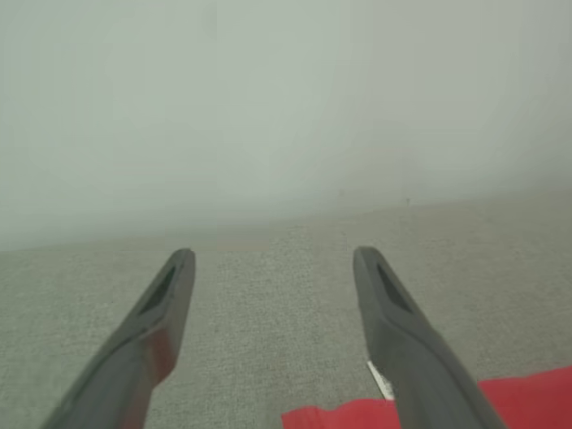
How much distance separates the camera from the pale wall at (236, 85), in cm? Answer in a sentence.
The range from the camera to the pale wall at (236, 85) is 42.5 centimeters.

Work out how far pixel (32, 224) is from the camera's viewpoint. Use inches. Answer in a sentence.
Pixel (32, 224) lies at roughly 17.8 inches from the camera.

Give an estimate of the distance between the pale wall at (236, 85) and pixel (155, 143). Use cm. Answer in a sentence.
Between the pale wall at (236, 85) and pixel (155, 143), the distance is 10.8 centimeters.

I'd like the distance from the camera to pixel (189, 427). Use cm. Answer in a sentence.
Measured from the camera, pixel (189, 427) is 18.5 centimeters away.

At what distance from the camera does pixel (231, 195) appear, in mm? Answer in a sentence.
Seen from the camera, pixel (231, 195) lies at a depth of 491 millimeters.

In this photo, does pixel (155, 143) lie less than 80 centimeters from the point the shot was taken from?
yes

